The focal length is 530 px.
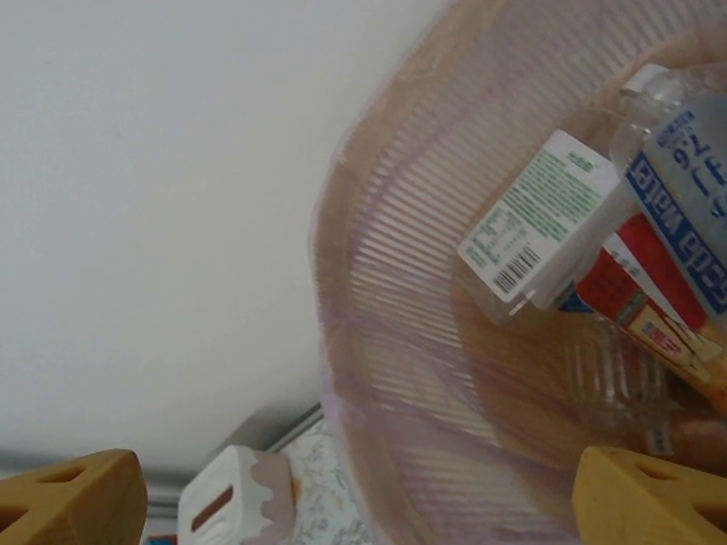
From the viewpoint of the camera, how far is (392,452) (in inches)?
8.73

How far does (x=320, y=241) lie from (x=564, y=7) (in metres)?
0.171

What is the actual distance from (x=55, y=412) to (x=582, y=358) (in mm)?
715

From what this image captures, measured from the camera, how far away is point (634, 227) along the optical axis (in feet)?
0.803

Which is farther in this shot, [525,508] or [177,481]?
[177,481]

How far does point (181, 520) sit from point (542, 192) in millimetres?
761

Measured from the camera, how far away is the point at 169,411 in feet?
2.548

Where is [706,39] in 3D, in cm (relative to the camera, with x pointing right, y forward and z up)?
(17.7, 27.2, 12.0)

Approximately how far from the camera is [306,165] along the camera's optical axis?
0.478 metres

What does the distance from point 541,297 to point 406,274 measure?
79 millimetres

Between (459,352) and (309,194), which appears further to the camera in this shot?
(309,194)

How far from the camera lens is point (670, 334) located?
24.0 cm

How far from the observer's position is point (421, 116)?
0.295 metres

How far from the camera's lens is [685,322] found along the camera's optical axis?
232mm

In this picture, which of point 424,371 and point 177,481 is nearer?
point 424,371

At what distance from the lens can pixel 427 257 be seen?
1.091ft

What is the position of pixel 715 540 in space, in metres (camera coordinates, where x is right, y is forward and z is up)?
(0.042, 0.062, -0.032)

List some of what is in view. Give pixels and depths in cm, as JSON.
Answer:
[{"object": "bin", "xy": [368, 301], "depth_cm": 28.7}]
